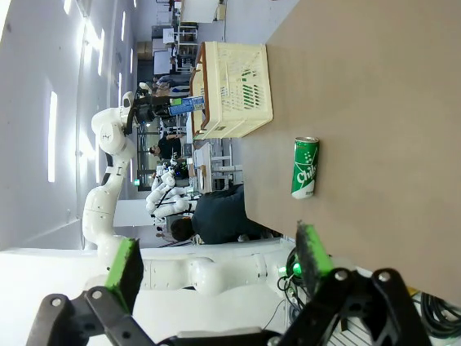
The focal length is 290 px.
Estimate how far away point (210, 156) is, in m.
3.10
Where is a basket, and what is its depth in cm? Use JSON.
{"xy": [230, 76], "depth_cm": 85.2}
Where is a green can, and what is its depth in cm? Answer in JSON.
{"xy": [306, 146], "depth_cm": 60.8}
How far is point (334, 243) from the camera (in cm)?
56.5
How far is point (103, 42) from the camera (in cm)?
443.3
